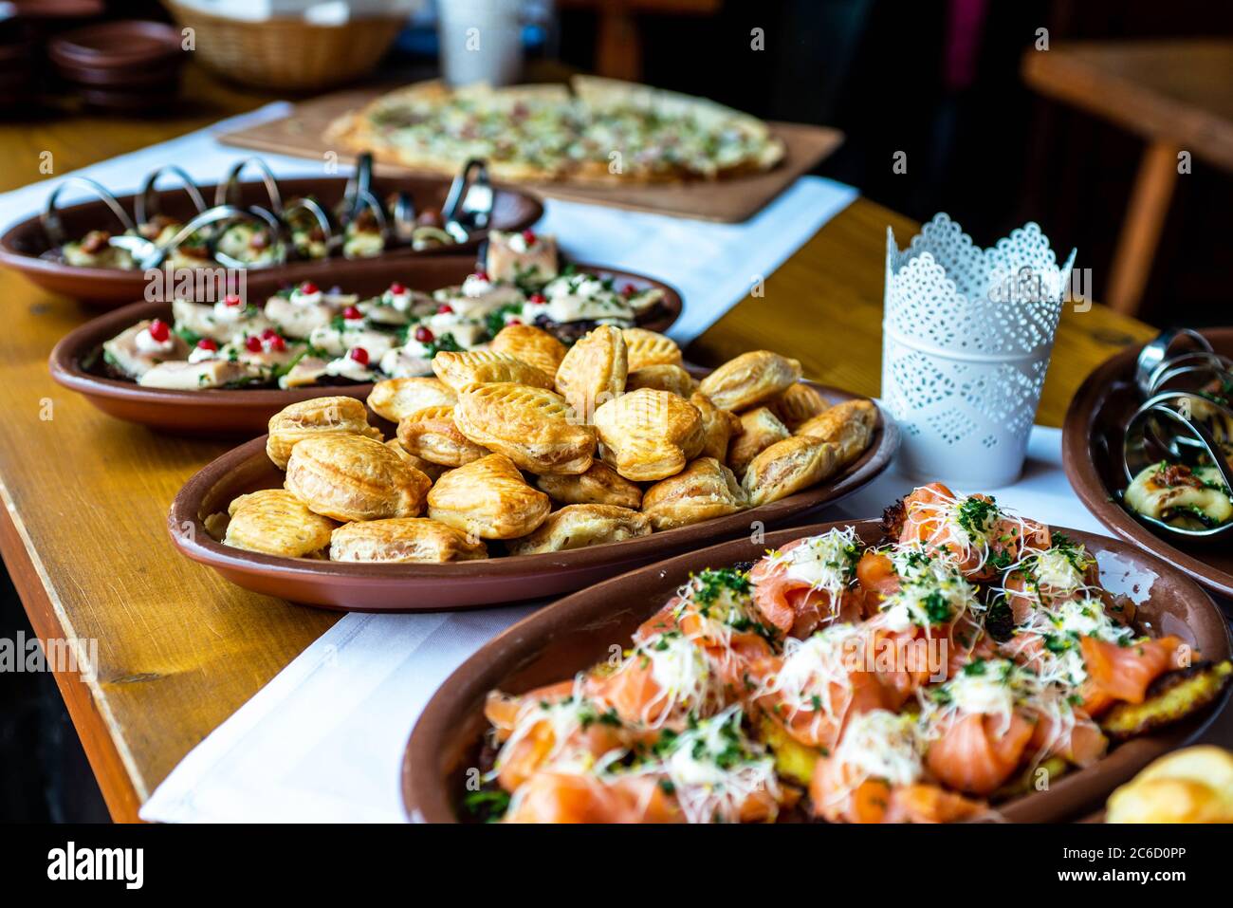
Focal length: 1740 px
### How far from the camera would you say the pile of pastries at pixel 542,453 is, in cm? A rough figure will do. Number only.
83

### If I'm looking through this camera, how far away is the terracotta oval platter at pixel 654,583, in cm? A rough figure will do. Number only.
78

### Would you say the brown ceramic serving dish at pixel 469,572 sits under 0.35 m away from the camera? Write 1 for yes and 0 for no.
0

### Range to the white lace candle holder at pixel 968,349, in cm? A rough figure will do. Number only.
93

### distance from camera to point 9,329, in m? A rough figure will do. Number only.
1.17

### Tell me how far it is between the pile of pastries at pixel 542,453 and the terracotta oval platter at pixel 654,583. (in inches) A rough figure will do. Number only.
4

